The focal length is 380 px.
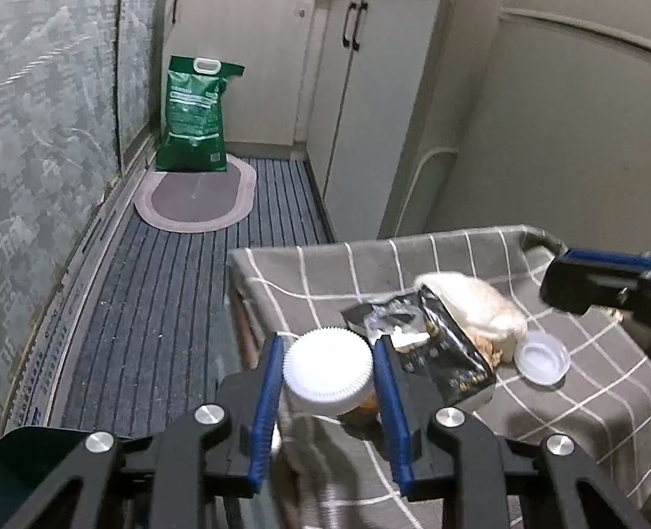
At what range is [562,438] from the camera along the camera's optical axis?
0.068 metres

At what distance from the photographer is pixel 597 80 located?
0.866 ft

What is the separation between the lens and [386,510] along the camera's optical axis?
0.396 feet

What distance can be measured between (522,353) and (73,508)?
0.237m

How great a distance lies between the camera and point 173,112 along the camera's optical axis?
1.157 metres

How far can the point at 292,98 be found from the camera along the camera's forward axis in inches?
52.20

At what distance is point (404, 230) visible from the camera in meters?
0.657

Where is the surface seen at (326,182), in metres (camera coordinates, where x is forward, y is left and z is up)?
(1.093, -0.003, 0.241)

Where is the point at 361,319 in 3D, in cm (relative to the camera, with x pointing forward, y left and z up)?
(18.5, -1.8, -2.7)

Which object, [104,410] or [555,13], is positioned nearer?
[555,13]

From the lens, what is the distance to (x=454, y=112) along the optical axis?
527 millimetres

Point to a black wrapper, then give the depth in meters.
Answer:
(434, 341), 0.173 meters

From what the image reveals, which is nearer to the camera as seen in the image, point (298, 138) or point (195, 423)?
point (195, 423)

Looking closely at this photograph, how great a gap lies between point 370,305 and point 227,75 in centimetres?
128.1

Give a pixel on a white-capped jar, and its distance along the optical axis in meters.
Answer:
[328,364], 0.117 meters

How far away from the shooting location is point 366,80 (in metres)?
0.768

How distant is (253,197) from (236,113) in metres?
0.385

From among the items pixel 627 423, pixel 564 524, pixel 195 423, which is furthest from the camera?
pixel 627 423

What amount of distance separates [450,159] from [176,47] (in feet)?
3.584
